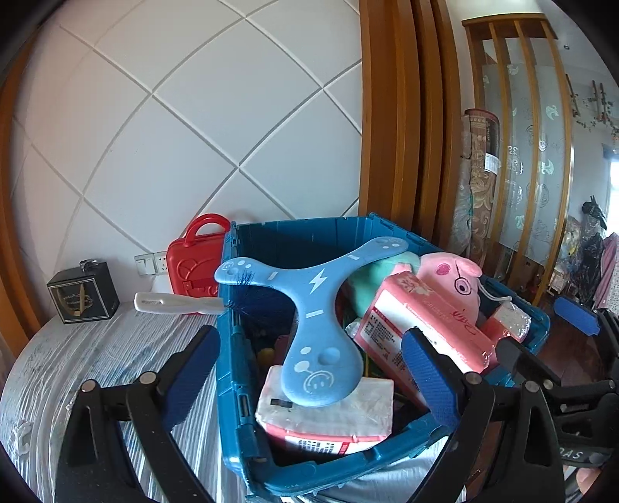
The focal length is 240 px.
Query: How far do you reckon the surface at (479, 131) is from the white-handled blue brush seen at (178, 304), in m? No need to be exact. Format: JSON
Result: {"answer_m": 1.35}
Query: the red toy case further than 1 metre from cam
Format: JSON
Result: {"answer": false}
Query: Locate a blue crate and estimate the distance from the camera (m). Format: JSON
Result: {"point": [310, 236], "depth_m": 0.65}
